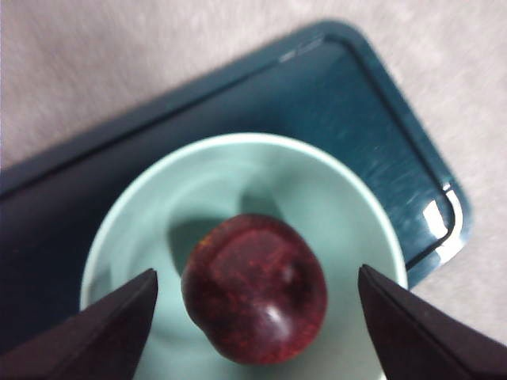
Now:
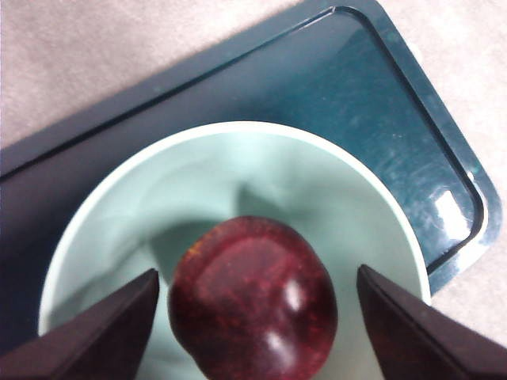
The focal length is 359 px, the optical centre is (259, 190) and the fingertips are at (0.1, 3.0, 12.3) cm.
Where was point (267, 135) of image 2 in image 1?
[265, 145]
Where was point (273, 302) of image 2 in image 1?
[274, 281]
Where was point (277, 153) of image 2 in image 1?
[274, 160]
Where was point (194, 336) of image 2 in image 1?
[206, 313]
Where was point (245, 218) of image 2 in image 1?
[248, 215]
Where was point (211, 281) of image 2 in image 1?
[223, 265]
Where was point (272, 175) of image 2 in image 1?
[270, 178]
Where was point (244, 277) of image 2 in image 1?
[249, 261]
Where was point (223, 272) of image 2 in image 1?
[232, 258]
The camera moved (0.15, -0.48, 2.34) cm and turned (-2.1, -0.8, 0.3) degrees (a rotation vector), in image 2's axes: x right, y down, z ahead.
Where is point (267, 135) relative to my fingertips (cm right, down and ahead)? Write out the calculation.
Match in image 1: (265, 145)
Lens distortion: small
Without the rotation = (265, 145) rotated by (2.1, 0.8, -0.3) degrees = (270, 132)
Disparity in x = 270 - 267 = 3 px, too small to triangulate
Depth: about 12.3 cm
Right of the camera = (x - centre x) * depth / focal length = (267 - 259) * 12.3 / 359 = 0.3 cm
Down from the camera = (y - centre y) * depth / focal length = (135 - 190) * 12.3 / 359 = -1.9 cm
From the fingertips = (right, down, depth) - fingertips = (0.3, -1.9, 12.3) - (0.1, 3.0, 12.3) = (0.2, -4.9, 0.0) cm
Between the fingers? no
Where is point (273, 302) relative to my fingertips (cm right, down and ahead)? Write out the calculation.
Match in image 1: (274, 281)
Lens distortion: small
Without the rotation = (274, 281) rotated by (2.1, 0.8, -0.3) degrees = (279, 267)
Disparity in y = 267 - 302 = -35 px
Pixels from centre = 267 - 190 = 77 px
Depth = (focal length * move down - pixels from centre * move ahead) / disparity = (359 * (-0.48) - 77 * 2.34) / (-35) = (-172.32 - 180.18) / (-35) = -352.5 / (-35) = 10.1 cm
Right of the camera = (x - centre x) * depth / focal length = (273 - 259) * 10.1 / 359 = 0.4 cm
Down from the camera = (y - centre y) * depth / focal length = (302 - 190) * 10.1 / 359 = 3.2 cm
From the fingertips = (right, down, depth) - fingertips = (0.4, 3.2, 10.1) - (0.1, 3.0, 12.3) = (0.3, 0.2, -2.2) cm
Between the fingers? yes
